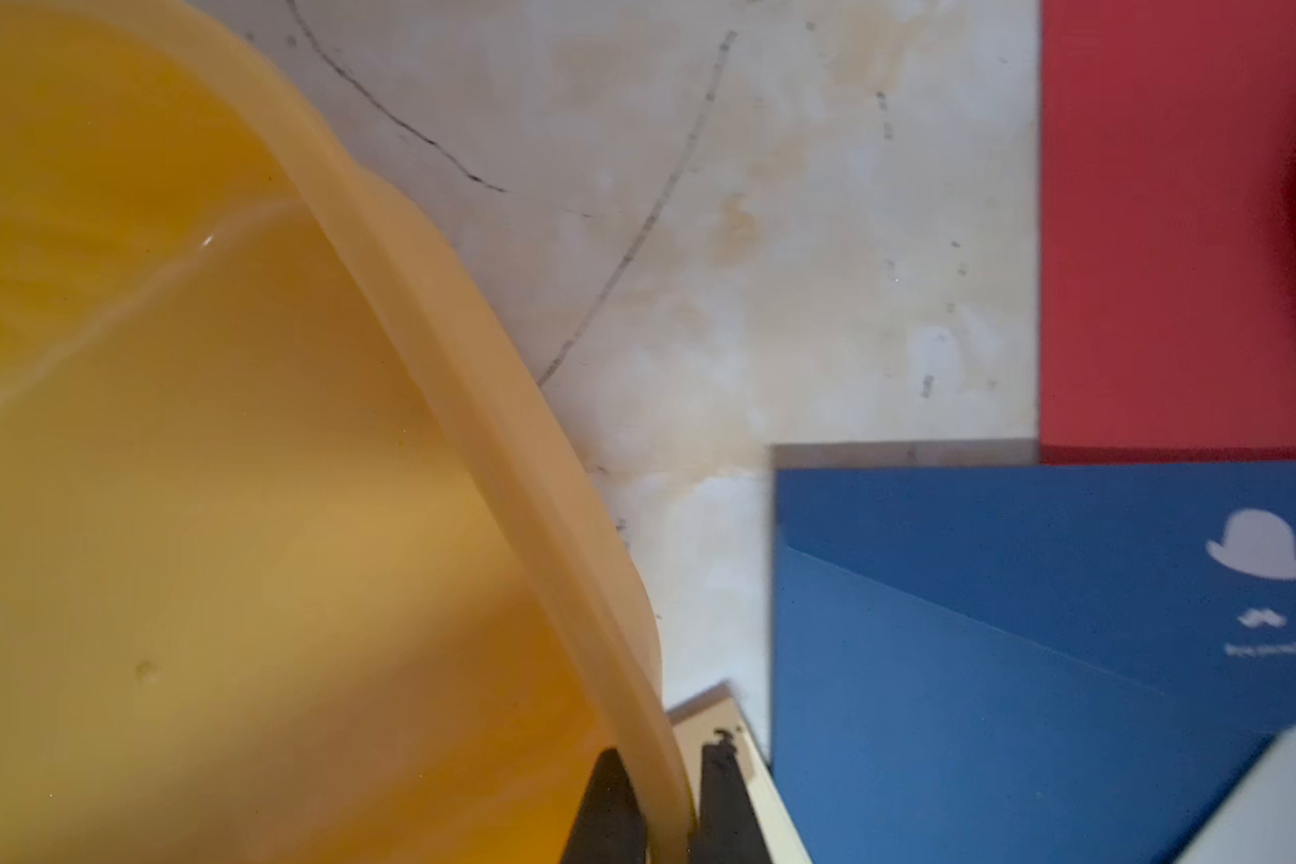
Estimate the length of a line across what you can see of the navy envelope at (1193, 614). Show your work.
Actual span ~ 8.8 cm
Edge pixels: (1191, 465), (1198, 827)
Span in the image = sqrt((1198 - 1191)**2 + (827 - 465)**2) = 362 px
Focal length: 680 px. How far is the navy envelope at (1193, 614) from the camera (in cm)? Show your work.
Distance from the camera = focal length * actual span / span in the image = 680 * 8.8 / 362 = 16.5 cm
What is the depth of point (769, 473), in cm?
16.2
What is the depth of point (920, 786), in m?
0.170
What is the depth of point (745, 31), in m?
0.150
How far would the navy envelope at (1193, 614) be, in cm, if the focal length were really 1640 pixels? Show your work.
Distance from the camera = focal length * actual span / span in the image = 1640 * 8.8 / 362 = 39.9 cm
